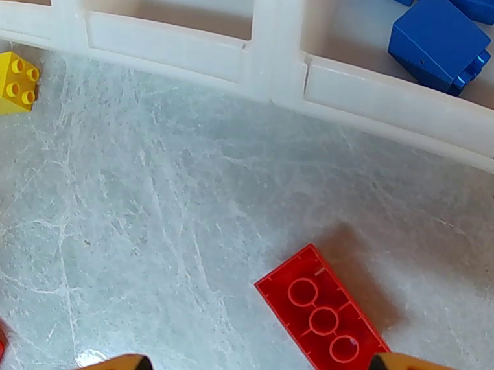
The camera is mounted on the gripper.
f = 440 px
How far am I from the red lego at (304, 293), measured at the fingertips? Give it in centimeters. Format: JSON
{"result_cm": 9.8}
How far forward along the tool axis does the yellow lego at (4, 81) sit relative to the gripper's fingertips? Give it in centimeters. Format: JSON
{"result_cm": 17.3}
in gripper-cam coordinates, is the yellow lego at (4, 81) an up move or a down move? Format: JSON
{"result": "up"}
Test item: indicate whether the yellow lego at (4, 81) is located left or right of the gripper. Format: JSON
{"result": "left"}
